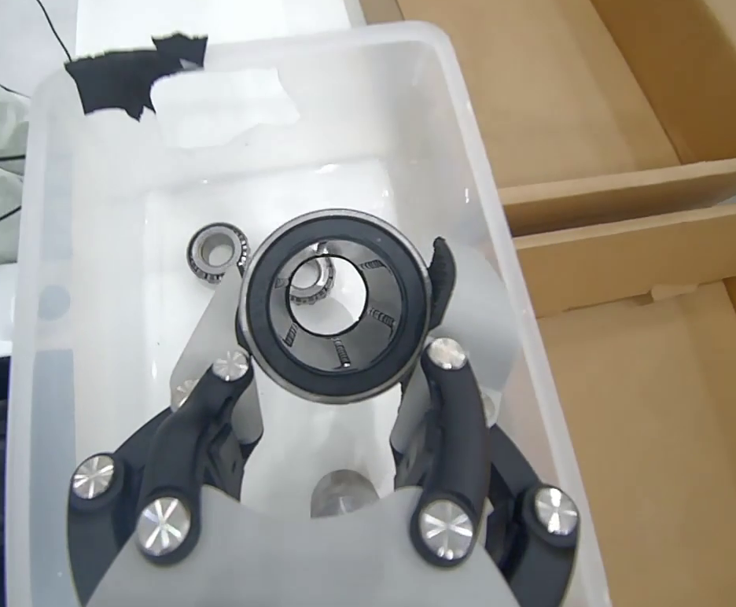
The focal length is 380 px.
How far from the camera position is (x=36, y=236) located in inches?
5.15

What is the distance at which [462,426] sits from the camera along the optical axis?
0.255 ft

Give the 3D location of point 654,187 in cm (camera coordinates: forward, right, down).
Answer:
(19.6, 14.6, -5.9)

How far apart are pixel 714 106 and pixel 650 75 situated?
0.182ft

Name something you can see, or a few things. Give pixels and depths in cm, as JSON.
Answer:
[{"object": "large black-rimmed bearing", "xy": [336, 307], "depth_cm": 23.4}]

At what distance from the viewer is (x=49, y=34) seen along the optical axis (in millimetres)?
872

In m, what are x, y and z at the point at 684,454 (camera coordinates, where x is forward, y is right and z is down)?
(0.234, 0.184, 0.088)

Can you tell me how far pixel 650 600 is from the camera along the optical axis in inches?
8.55

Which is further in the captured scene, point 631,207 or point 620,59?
point 620,59

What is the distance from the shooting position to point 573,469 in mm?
136

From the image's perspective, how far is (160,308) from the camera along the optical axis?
22.1 centimetres

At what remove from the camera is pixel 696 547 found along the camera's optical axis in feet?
0.736

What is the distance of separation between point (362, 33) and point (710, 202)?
0.741 feet

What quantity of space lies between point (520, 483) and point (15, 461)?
0.153 metres

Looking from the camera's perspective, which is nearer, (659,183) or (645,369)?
(659,183)

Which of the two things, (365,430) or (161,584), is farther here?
(365,430)

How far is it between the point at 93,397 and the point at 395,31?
10.11 inches

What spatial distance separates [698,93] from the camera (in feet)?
0.823
